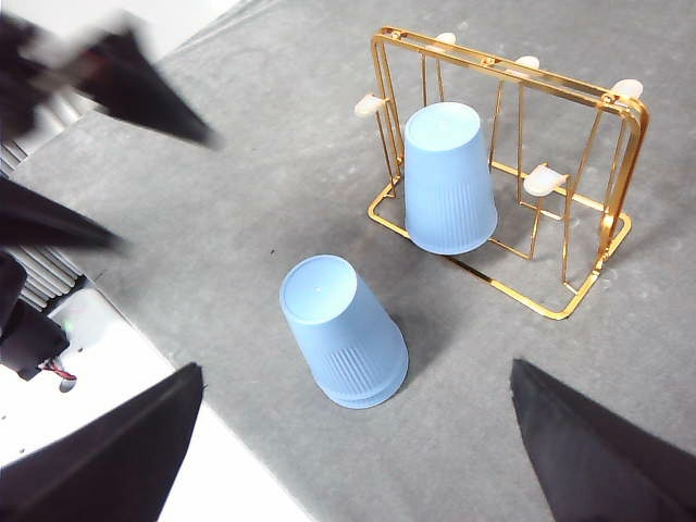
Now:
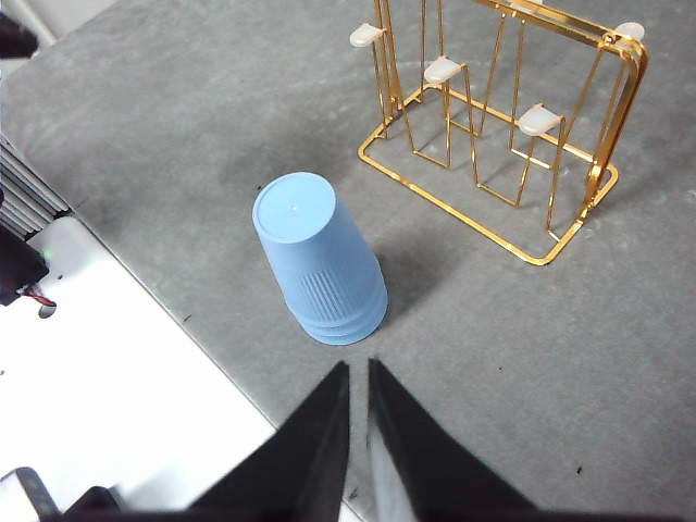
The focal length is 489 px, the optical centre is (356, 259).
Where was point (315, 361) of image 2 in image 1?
[334, 429]
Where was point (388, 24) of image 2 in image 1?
[391, 92]
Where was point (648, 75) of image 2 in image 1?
[652, 125]
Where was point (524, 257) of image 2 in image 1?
[542, 311]
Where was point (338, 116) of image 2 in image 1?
[347, 178]
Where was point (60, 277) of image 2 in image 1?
[80, 350]
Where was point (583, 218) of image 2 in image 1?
[599, 269]
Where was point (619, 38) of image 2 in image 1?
[617, 98]
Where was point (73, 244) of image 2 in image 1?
[92, 315]
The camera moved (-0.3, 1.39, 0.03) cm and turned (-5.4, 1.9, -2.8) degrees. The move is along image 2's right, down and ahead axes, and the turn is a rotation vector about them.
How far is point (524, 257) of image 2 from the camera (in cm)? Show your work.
In image 1: (542, 311)
Lens distortion: small
With the camera's turn undone = (542, 311) rotated by (5.4, -1.9, 2.8) degrees = (521, 273)
Parallax in y = 273 - 257 = 16 px
Pixels from centre = 273 - 259 = 14 px
Depth = (focal length · move down - pixels from centre · move ahead) / parallax = (489 · 1.39 - 14 · 0.03) / 16 = (679.71 - 0.42) / 16 = 679.29 / 16 = 42.5 cm
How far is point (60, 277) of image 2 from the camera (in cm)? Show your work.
In image 1: (80, 350)
Lens distortion: small
With the camera's turn undone = (80, 350) rotated by (5.4, -1.9, 2.8) degrees = (59, 290)
Parallax in y = 290 - 277 = 13 px
Pixels from centre = 290 - 259 = 31 px
Depth = (focal length · move down - pixels from centre · move ahead) / parallax = (489 · 1.39 - 31 · 0.03) / 13 = (679.71 - 0.93) / 13 = 678.78 / 13 = 52.2 cm
